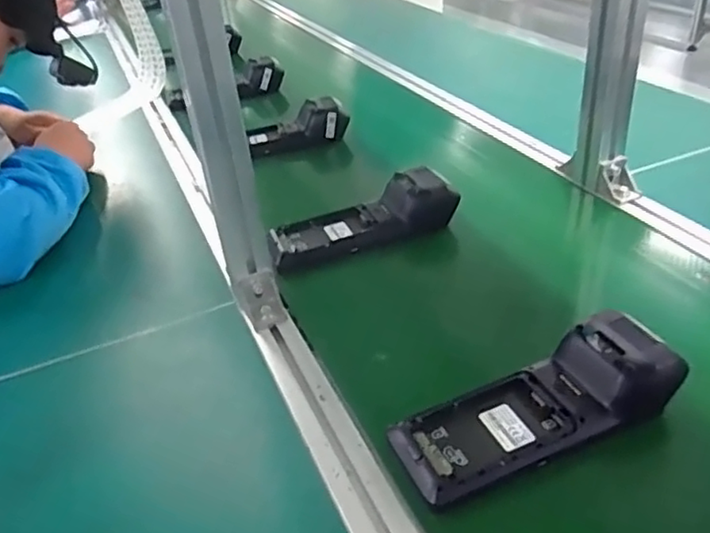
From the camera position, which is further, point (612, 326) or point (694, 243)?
point (694, 243)

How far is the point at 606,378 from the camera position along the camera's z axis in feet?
1.574

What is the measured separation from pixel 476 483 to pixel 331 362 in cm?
36.9

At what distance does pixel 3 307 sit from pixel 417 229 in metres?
0.463

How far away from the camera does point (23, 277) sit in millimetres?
718

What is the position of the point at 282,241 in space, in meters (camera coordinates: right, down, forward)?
(-0.083, -0.029, 0.724)

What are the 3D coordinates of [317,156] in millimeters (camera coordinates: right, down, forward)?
(-59, -173, 997)

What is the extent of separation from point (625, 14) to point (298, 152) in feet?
1.642

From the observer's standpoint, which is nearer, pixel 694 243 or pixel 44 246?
pixel 694 243

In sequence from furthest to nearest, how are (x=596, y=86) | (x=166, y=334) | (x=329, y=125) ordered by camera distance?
(x=329, y=125) > (x=596, y=86) > (x=166, y=334)

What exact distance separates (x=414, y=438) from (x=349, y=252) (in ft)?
0.939

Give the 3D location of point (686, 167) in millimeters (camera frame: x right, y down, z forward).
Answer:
(409, -122, 781)

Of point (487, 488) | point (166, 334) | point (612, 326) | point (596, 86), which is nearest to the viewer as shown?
point (487, 488)

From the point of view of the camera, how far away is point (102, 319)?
2.248 feet

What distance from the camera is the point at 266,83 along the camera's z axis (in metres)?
1.160

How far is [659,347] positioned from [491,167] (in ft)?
1.469

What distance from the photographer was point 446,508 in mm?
443

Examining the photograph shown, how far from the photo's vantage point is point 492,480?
447 mm

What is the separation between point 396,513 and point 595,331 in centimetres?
20.8

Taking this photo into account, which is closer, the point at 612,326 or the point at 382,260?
the point at 612,326

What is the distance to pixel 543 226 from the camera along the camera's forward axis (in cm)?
83.9

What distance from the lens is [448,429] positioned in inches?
19.14

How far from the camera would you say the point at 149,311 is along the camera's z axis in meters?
0.691
